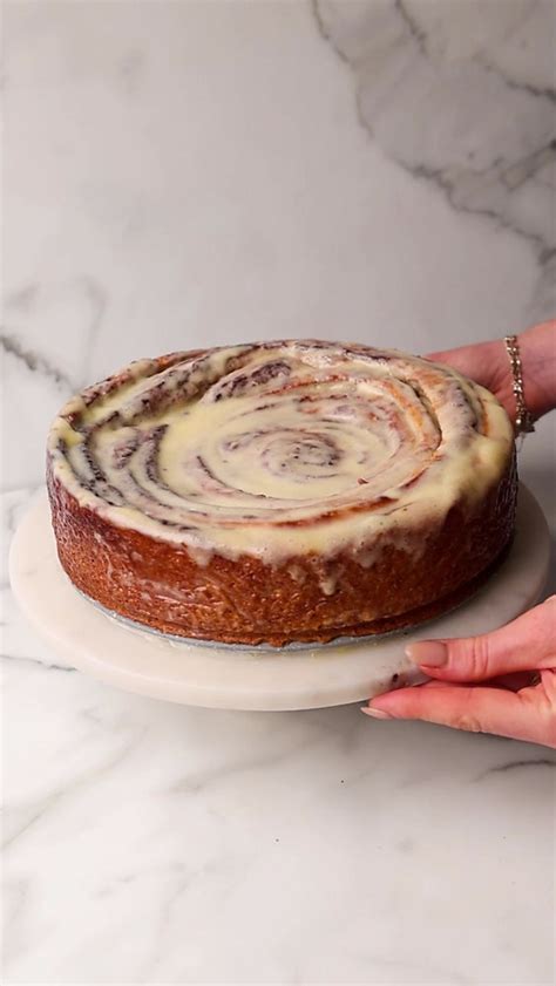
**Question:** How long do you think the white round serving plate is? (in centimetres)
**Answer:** 25.2 cm

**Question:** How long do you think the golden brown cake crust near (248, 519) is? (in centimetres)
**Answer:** 24.3 cm

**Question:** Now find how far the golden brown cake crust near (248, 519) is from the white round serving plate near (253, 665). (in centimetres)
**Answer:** 7.4 cm

